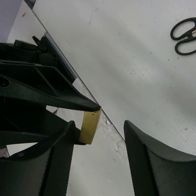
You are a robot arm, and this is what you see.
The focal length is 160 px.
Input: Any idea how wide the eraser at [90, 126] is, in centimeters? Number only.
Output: 1.4
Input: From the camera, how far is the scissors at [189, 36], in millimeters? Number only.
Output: 261
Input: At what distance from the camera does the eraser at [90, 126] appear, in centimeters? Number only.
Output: 14.3
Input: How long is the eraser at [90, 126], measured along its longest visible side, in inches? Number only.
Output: 1.2
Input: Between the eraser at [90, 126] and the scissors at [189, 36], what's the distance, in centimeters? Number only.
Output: 23.4
